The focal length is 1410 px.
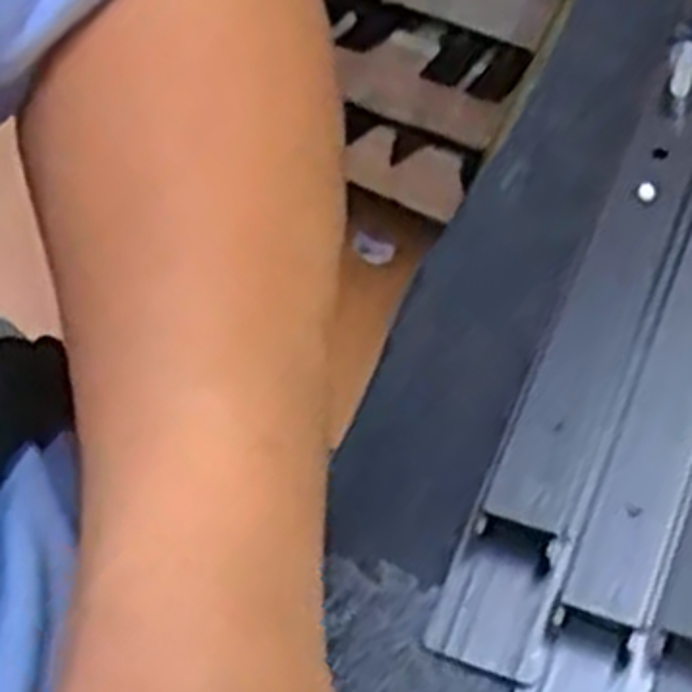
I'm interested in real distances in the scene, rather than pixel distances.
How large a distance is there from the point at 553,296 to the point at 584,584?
7.3 centimetres

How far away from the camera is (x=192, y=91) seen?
0.294 m

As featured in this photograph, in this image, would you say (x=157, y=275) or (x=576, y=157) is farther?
(x=576, y=157)

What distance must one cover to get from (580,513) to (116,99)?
0.429 feet

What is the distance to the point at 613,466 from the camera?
29.6cm

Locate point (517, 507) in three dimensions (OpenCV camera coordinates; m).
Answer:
(0.036, 0.034, 0.294)

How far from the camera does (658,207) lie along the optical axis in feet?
1.084

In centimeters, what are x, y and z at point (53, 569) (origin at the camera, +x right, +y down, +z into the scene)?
(-6.9, 5.3, 33.8)

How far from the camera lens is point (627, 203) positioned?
333 mm

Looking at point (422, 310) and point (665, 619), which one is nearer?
point (665, 619)

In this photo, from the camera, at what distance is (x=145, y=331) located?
27.6cm

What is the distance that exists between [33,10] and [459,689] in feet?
0.548

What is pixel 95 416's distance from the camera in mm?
271

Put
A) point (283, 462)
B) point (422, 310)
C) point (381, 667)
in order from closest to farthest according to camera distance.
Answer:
point (283, 462) → point (381, 667) → point (422, 310)

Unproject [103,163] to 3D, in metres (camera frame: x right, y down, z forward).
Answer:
(-0.051, -0.039, 0.299)

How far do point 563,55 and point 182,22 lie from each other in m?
0.122

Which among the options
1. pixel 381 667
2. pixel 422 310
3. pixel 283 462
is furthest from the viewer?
pixel 422 310

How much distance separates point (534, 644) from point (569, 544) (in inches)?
0.86

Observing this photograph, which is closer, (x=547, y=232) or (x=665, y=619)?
(x=665, y=619)

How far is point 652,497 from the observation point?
11.45 inches

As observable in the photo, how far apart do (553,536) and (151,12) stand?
0.138 m

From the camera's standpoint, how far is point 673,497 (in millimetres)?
291

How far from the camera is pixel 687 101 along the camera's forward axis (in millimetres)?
344
